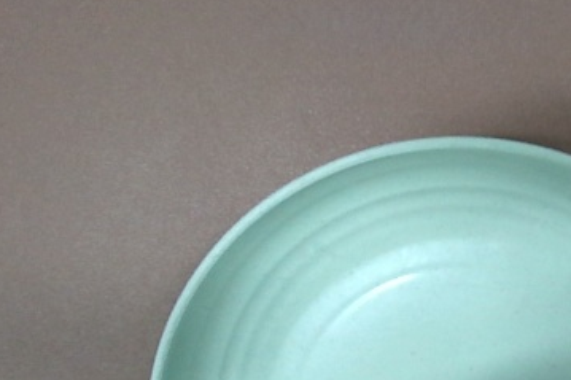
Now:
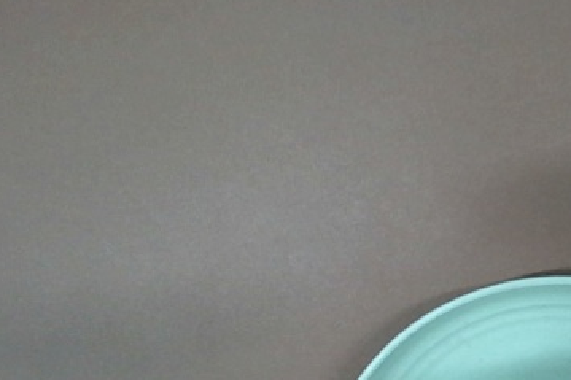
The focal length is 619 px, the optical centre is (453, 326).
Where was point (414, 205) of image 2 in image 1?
[247, 68]
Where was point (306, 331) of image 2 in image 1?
[125, 251]
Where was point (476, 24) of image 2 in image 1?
out of view
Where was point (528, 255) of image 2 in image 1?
[405, 127]
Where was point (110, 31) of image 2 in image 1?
out of view
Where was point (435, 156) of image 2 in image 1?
out of view
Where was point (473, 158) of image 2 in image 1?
out of view
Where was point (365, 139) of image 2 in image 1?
out of view
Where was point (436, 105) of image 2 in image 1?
out of view
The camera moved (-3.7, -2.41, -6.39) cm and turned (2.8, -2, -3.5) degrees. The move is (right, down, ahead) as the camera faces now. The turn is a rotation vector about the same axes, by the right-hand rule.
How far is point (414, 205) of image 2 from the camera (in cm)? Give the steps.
In image 1: (247, 68)
Lens distortion: small
Corrected for the turn = (247, 68) rotated by (-2.8, 2, 3.5) degrees = (289, 94)
Parallax in x = 289 - 414 = -125 px
Pixels from centre = 289 - 453 = -164 px
Depth = (focal length * move right - pixels from centre * move ahead) / parallax = (619 * (-3.7) - (-164) * (-6.39)) / (-125) = (-2290.3 - 1047.96) / (-125) = -3338.26 / (-125) = 26.7 cm
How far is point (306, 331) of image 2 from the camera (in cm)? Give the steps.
In image 1: (125, 251)
Lens distortion: small
Corrected for the turn = (125, 251) rotated by (-2.8, 2, 3.5) degrees = (158, 264)
Parallax in x = 158 - 306 = -148 px
Pixels from centre = 158 - 453 = -295 px
Depth = (focal length * move right - pixels from centre * move ahead) / parallax = (619 * (-3.7) - (-295) * (-6.39)) / (-148) = (-2290.3 - 1885.05) / (-148) = -4175.35 / (-148) = 28.2 cm
